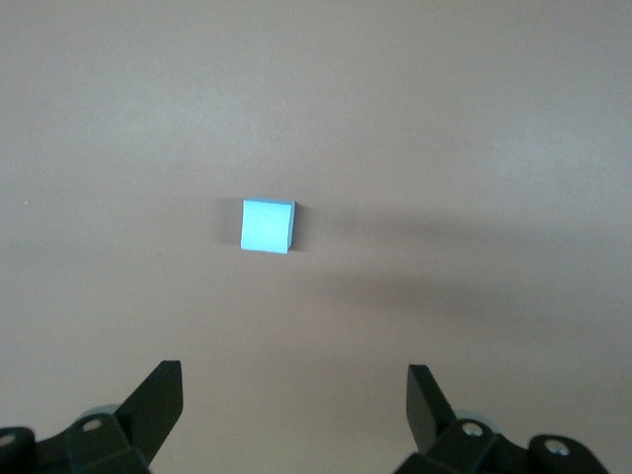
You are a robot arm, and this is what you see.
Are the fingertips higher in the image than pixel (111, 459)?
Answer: Yes.
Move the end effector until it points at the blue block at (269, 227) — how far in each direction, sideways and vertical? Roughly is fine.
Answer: 0.05m left; 0.05m up.
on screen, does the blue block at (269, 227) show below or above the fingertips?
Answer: Above.
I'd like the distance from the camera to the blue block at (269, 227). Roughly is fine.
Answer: 0.47m.
